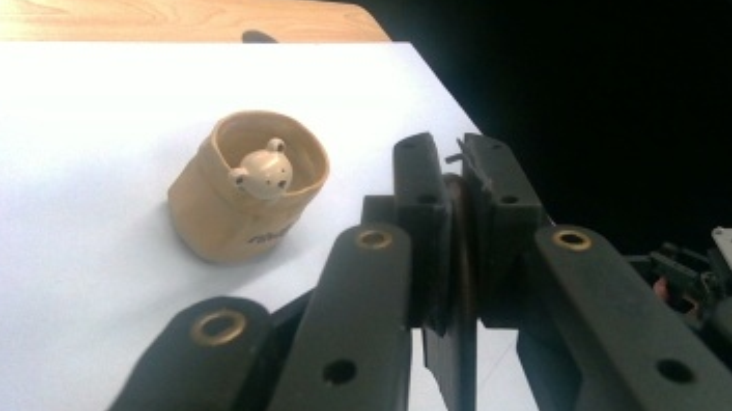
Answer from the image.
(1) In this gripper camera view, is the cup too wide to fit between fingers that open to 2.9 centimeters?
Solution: yes
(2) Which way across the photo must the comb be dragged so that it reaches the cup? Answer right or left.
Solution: left
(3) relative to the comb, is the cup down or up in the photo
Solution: up
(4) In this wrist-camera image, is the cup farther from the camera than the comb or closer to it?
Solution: farther
